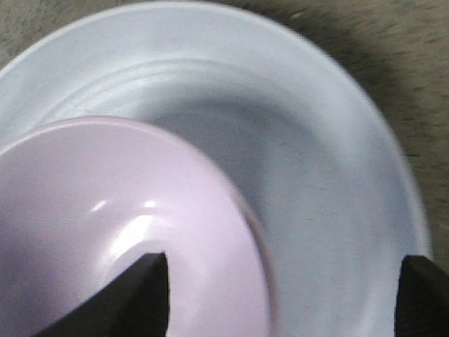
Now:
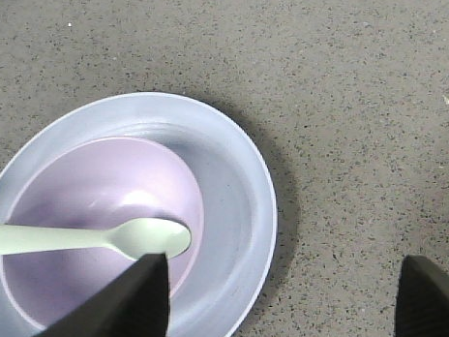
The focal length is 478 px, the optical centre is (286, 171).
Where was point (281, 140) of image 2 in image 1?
[430, 96]
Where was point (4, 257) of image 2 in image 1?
out of view
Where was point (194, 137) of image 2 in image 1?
[261, 93]
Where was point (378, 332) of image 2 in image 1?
out of view
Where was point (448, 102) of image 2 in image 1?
out of view
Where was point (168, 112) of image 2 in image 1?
[210, 41]
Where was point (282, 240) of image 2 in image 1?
hidden
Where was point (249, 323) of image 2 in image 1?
out of view
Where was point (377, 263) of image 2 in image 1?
out of view
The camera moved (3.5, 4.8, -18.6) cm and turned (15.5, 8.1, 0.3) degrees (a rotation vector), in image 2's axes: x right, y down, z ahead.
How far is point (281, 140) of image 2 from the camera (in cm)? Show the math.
Match in image 1: (430, 96)
Lens distortion: small
Without the rotation = (430, 96) rotated by (-15.5, -8.1, -0.3) degrees = (358, 226)
Parallax in y = 226 − 140 = 86 px
Pixels from centre = 226 − 171 = 55 px
Depth = (focal length × move down − pixels from centre × move ahead) ÷ parallax = (478 × 4.8 − 55 × (-18.6)) ÷ 86 = (2294.4 − (-1023)) ÷ 86 = 3317.4 ÷ 86 = 38.6 cm
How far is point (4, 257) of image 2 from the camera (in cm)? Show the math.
Match in image 1: out of view, so can't triangulate
Estimated depth ≈ 30.4 cm
